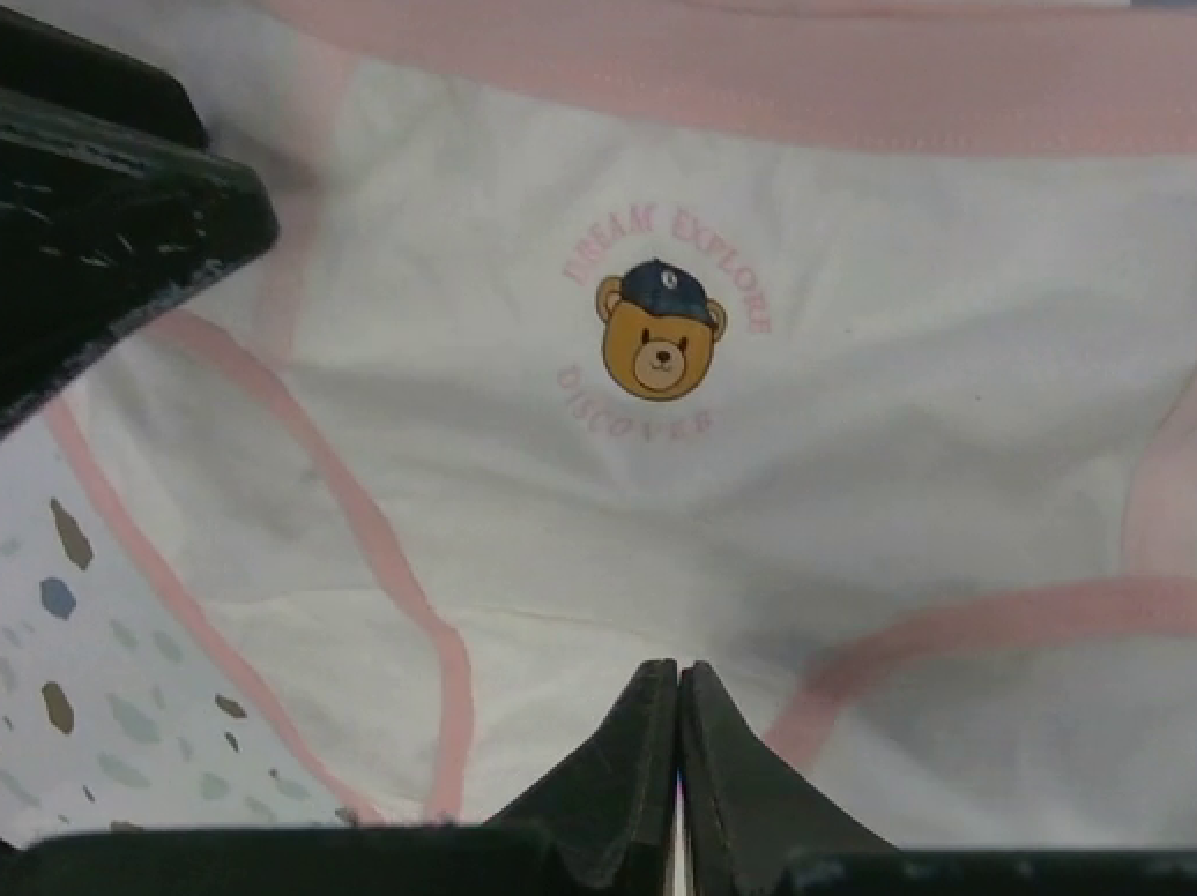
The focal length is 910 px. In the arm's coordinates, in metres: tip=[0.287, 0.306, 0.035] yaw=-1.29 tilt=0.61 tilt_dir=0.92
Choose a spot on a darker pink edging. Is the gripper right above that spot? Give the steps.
Darker pink edging: pixel (63, 428)
Going straight down, the gripper lands at: (723, 624)
Offset right in the picture ≈ -0.168 m
Offset up in the picture ≈ 0.021 m
Picture right, in the arm's axes = (cos(yaw), sin(yaw)) = (cos(-1.29), sin(-1.29)) = (0.277, -0.961)
Picture up, in the arm's axes = (-sin(yaw), cos(yaw)) = (0.961, 0.277)
Move = offset right × picture right + offset up × picture up = -0.168 × (0.277, -0.961) + 0.021 × (0.961, 0.277) = (-0.026, 0.167) m
Target = tip + move = (0.287, 0.306) + (-0.026, 0.167) = (0.261, 0.473) m
Length of the move = √((-0.026)² + 0.167²) = 0.169 m
Lined up (within 0.02 m)? 0.169 ≥ 0.02, so no
